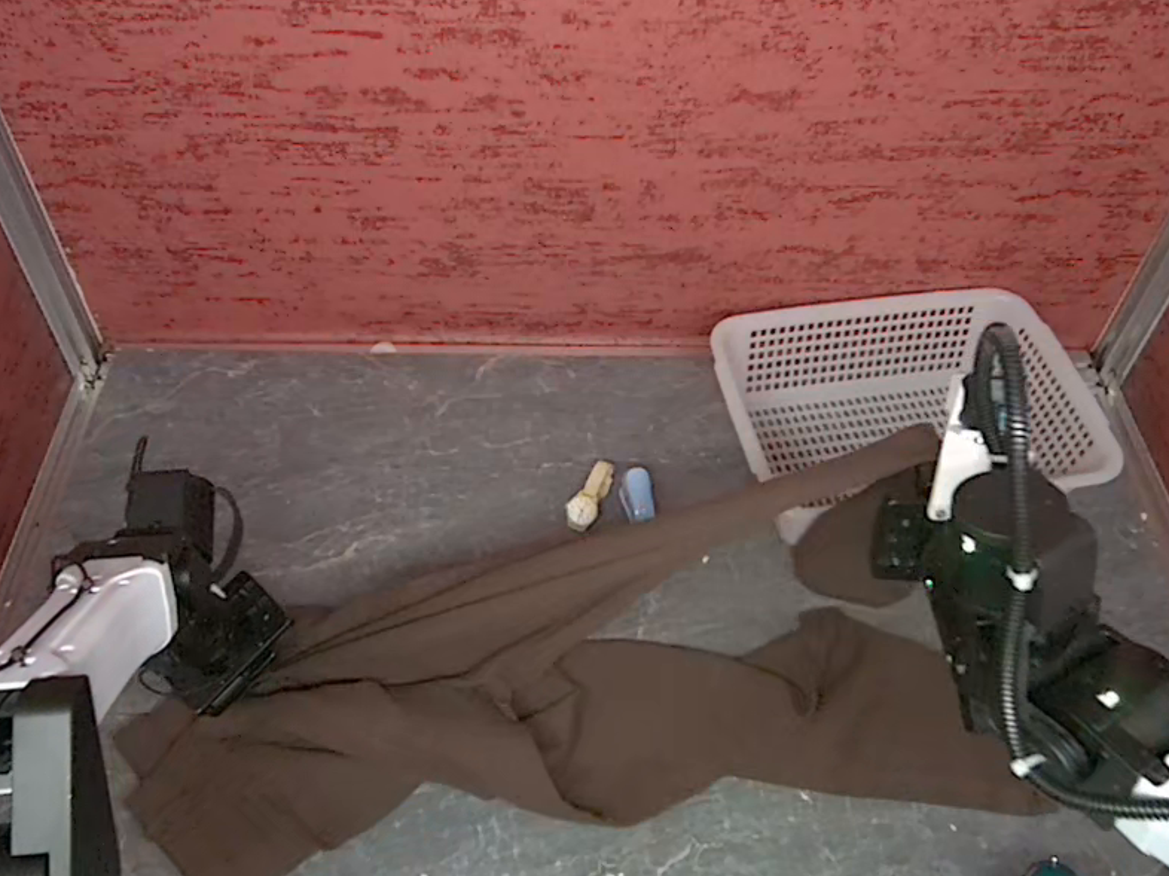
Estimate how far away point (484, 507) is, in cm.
110.4
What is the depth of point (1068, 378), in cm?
109.2
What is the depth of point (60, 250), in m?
1.162
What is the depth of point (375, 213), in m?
1.125
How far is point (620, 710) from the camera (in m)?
0.924
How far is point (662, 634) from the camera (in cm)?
101.6
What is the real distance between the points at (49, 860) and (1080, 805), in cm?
47.5
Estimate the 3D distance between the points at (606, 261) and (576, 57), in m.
0.244
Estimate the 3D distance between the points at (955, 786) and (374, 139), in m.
0.800
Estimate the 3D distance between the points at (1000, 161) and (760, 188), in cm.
23.7
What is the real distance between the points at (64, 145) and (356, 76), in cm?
30.9
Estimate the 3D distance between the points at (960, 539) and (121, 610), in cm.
46.3
